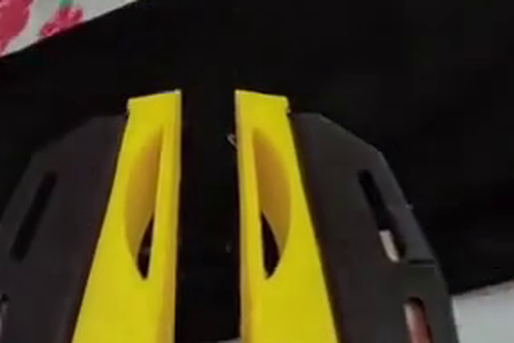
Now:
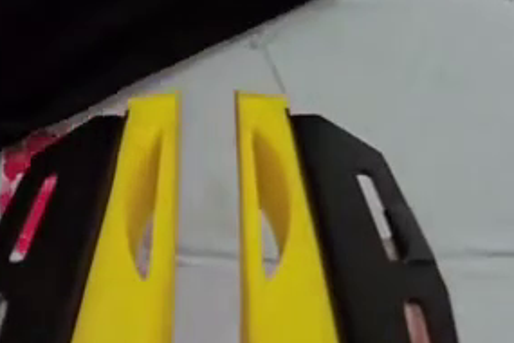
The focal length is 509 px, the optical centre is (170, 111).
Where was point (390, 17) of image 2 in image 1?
out of view
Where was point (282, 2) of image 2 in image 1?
out of view
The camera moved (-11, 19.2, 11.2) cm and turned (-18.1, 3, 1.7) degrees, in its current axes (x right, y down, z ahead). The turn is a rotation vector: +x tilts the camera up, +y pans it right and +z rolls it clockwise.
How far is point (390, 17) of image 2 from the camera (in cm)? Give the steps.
Same point in image 1: out of view, so can't triangulate
Depth ≈ 21.2 cm
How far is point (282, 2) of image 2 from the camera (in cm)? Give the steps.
Same point in image 1: out of view, so can't triangulate
Depth ≈ 23.7 cm
